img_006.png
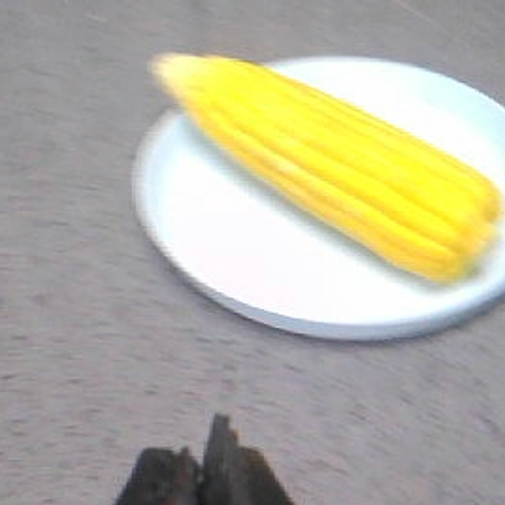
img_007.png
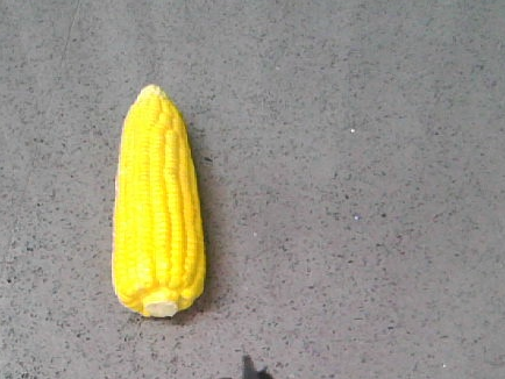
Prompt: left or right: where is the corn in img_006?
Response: right

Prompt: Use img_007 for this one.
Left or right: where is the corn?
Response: left

